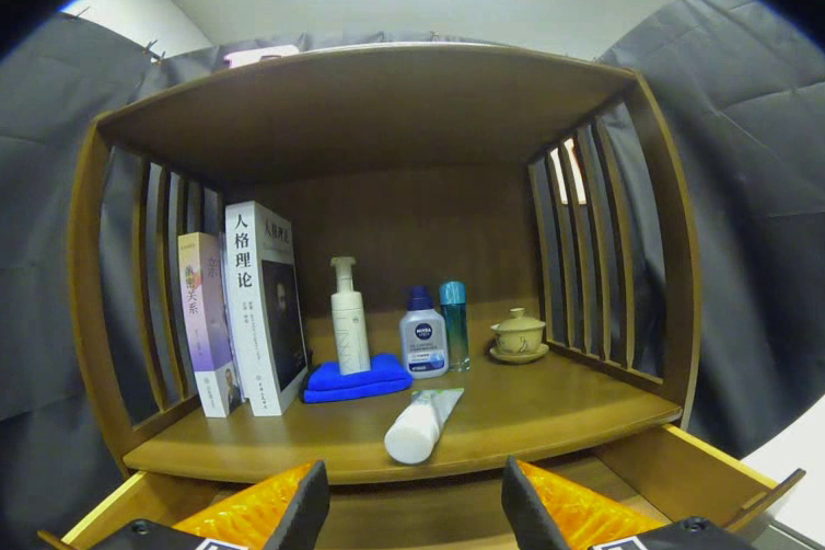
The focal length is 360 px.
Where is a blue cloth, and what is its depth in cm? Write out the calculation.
Location: (332, 386)
Opposite edges: (308, 385), (405, 370)
Size in the image = √((405 − 308)² + (385 − 370)²) = 98 px
Actual size ≈ 11.8 cm
Distance from the camera = focal length × actual size ÷ size in the image = 360 × 11.8 ÷ 98 = 43.3 cm
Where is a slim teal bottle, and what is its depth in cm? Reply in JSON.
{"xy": [453, 290], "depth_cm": 48.1}
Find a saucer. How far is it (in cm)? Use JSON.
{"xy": [541, 351], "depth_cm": 49.6}
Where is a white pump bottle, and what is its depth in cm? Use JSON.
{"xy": [347, 301], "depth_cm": 46.2}
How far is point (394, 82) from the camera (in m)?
0.279
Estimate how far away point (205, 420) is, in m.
0.344
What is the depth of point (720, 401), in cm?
74.5
